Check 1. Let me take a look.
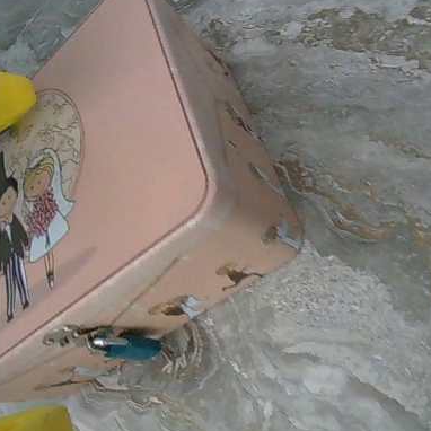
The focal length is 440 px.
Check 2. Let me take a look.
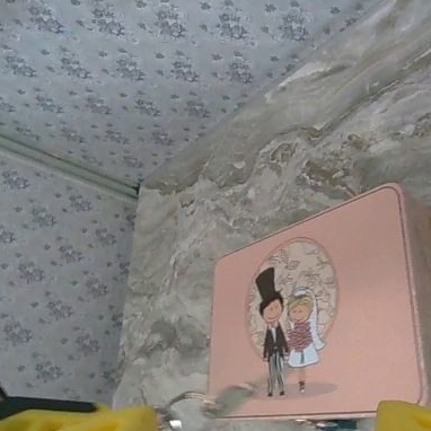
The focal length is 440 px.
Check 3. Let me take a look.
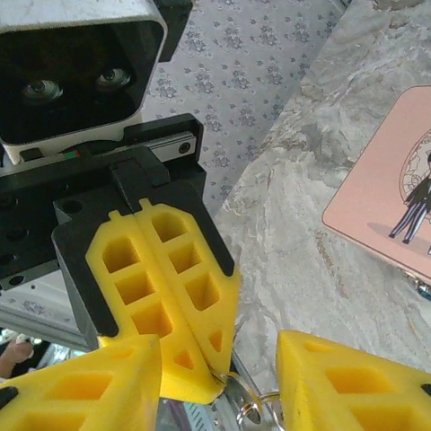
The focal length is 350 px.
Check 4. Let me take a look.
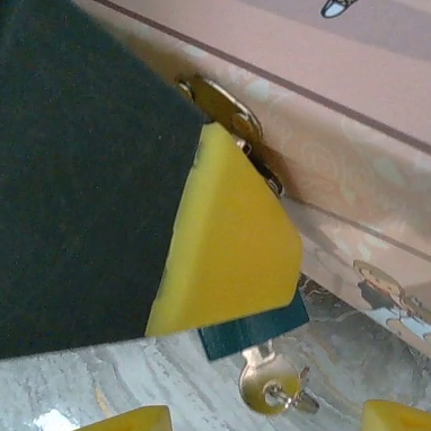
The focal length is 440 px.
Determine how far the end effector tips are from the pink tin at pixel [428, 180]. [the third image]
approximately 0.287 m
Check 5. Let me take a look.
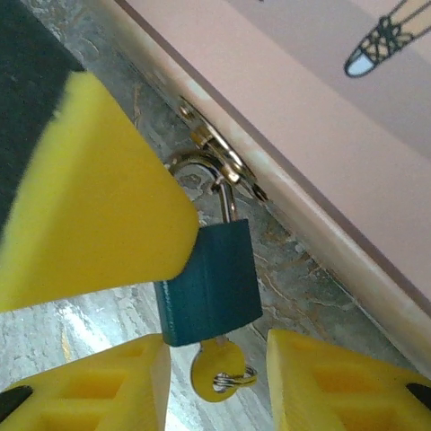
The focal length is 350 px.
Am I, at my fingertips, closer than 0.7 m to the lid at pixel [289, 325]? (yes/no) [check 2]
yes
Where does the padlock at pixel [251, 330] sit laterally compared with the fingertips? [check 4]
0.003 m to the left
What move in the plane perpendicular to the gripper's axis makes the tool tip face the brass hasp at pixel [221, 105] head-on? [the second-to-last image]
0.009 m to the left; 0.062 m up
